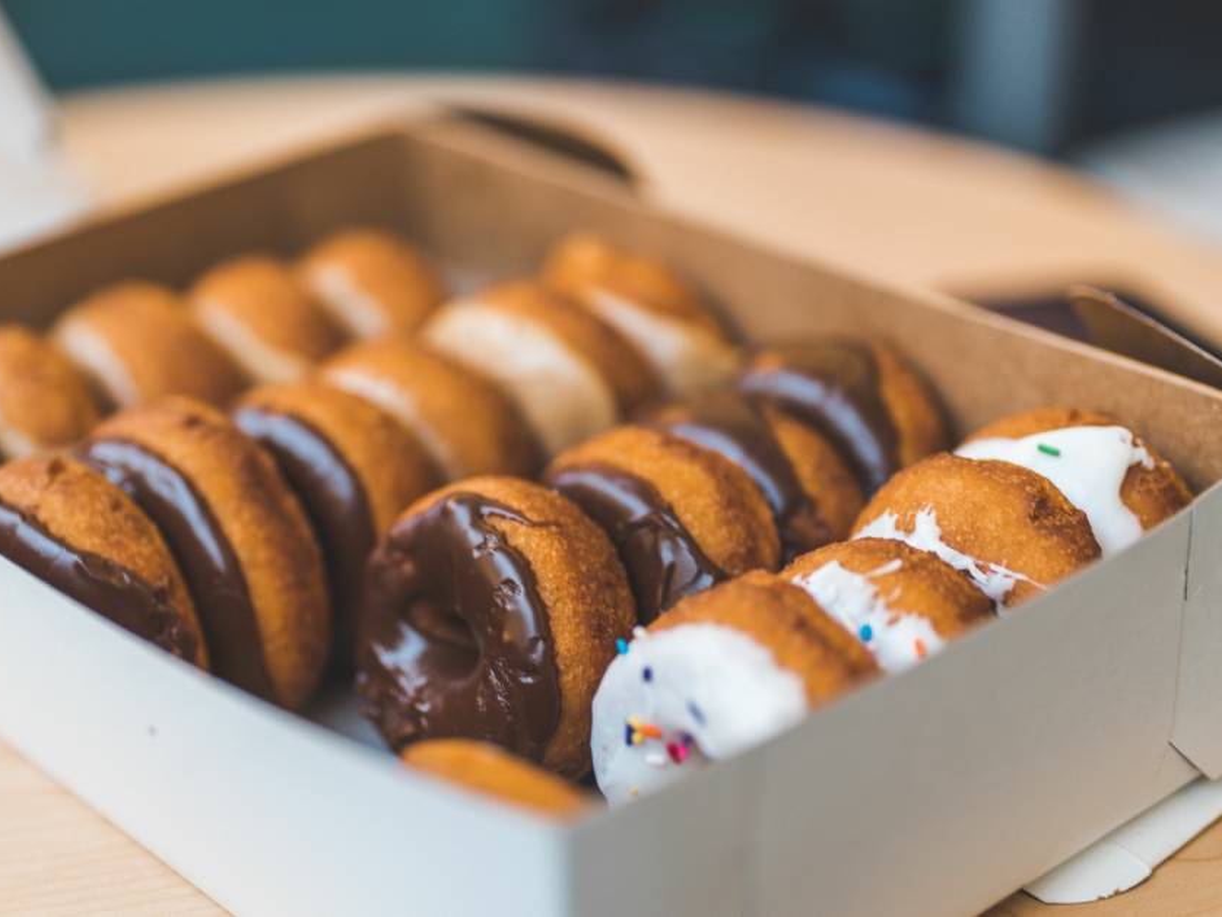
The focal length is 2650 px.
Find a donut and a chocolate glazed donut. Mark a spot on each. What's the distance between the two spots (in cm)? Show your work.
Donut: pixel (227, 539), depth ≈ 71.0 cm
Chocolate glazed donut: pixel (489, 621), depth ≈ 67.9 cm
Difference across the image ≈ 7.3 cm
Depth difference = 71.0 - 67.9 = 3.1 cm
Straight-line distance = √(difference across the image² + depth difference²) = √(7.3² + 3.1²) = 7.9 cm
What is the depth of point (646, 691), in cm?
62.4
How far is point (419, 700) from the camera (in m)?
0.697
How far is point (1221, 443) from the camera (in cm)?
69.8
